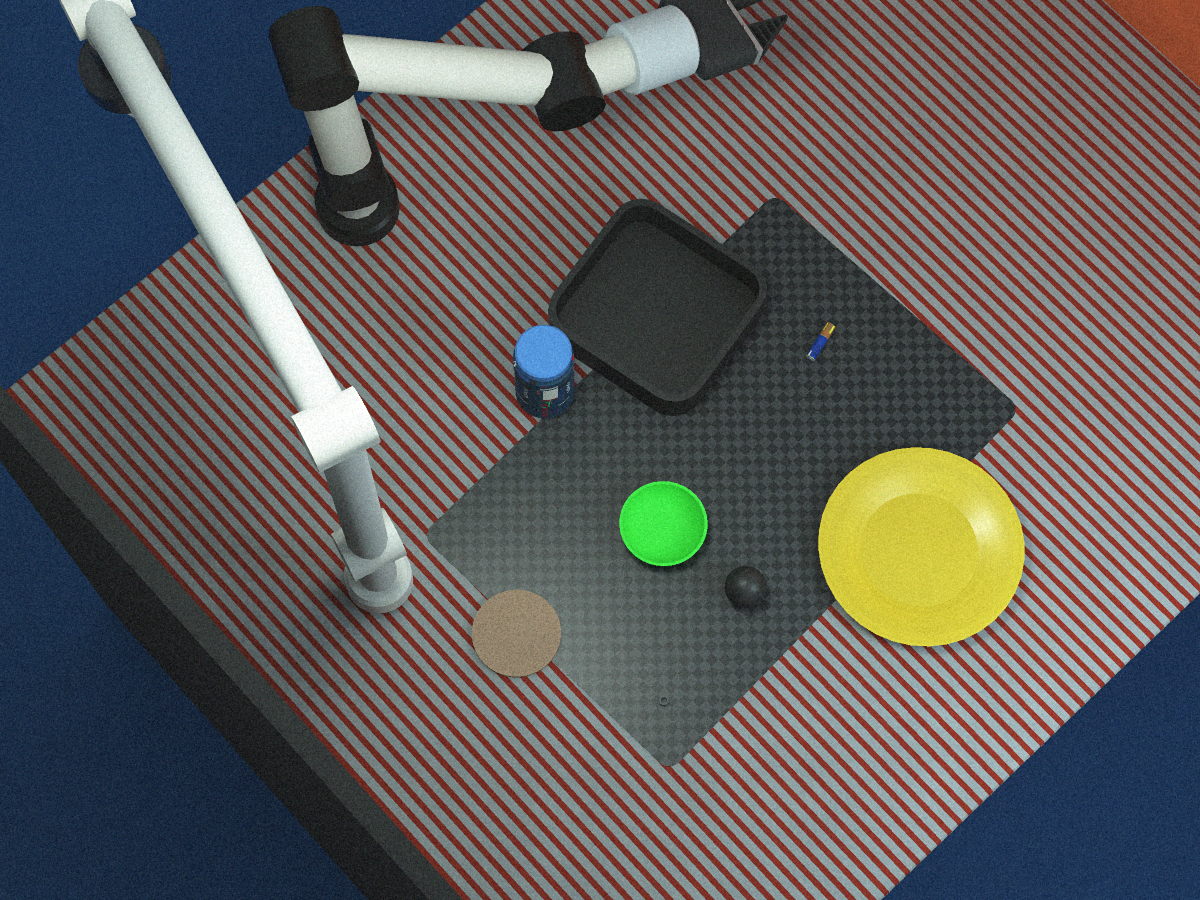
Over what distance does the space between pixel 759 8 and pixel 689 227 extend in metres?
0.300

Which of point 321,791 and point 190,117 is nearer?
point 321,791

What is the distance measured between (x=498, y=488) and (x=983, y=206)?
2.008 ft

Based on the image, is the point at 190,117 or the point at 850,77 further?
the point at 190,117

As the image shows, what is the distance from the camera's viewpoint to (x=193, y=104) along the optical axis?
3594 millimetres

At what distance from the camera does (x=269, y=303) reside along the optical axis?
207.6 cm

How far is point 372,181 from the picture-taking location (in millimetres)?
2512

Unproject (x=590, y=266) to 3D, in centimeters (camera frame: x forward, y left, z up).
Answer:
(261.7, 1.0, 19.5)

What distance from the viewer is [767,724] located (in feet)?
8.151

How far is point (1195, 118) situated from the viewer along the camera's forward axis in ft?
8.846

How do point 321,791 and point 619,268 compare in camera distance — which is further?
point 619,268

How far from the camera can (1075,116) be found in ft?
8.845

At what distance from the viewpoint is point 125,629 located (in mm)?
3351

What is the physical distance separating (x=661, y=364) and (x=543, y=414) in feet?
0.457

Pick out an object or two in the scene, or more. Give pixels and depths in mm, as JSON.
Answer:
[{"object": "plate", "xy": [921, 546], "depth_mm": 2538}, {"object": "coaster", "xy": [516, 633], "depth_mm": 2506}]

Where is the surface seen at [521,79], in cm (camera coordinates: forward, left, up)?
(237.3, 7.6, 35.8)

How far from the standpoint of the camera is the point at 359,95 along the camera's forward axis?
3.601m

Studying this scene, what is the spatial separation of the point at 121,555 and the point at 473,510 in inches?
22.80
